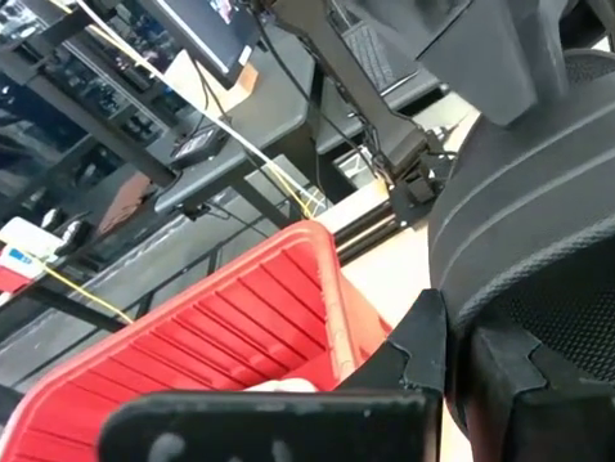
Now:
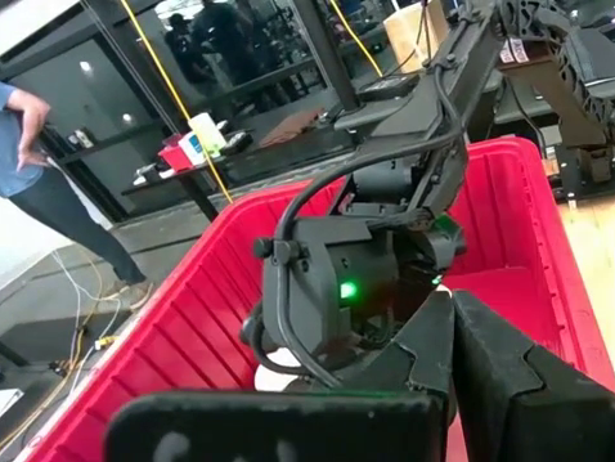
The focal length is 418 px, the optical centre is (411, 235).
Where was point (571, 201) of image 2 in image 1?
[407, 228]
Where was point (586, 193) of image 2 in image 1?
[418, 216]
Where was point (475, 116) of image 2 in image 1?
[293, 155]
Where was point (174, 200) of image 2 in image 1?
[35, 309]
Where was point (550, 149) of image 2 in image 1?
[377, 169]
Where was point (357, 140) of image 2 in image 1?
[190, 212]
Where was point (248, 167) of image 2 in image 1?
[112, 242]
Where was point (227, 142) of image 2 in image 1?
[60, 239]
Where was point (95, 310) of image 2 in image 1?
out of view
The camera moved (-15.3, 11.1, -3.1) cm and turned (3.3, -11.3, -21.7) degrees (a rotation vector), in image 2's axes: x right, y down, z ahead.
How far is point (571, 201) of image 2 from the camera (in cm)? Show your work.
Match in image 1: (407, 228)
Lens distortion: small
Without the rotation = (407, 228) rotated by (-3.3, 11.3, 21.7) degrees = (487, 266)
Disparity in x = 487 − 571 = -84 px
Pixels from centre = 487 − 411 = 76 px
Depth = (focal length × move right − pixels from centre × move ahead) ÷ disparity = (418 × (-15.3) − 76 × (-3.1)) ÷ (-84) = (-6395.4 − (-235.6)) ÷ (-84) = -6159.8 ÷ (-84) = 73.3 cm
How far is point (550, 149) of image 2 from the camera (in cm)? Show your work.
Match in image 1: (377, 169)
Lens distortion: small
Without the rotation = (377, 169) rotated by (-3.3, 11.3, 21.7) degrees = (480, 200)
Disparity in x = 480 − 550 = -70 px
Pixels from centre = 480 − 411 = 69 px
Depth = (focal length × move right − pixels from centre × move ahead) ÷ disparity = (418 × (-15.3) − 69 × (-3.1)) ÷ (-70) = (-6395.4 − (-213.9)) ÷ (-70) = -6181.5 ÷ (-70) = 88.3 cm
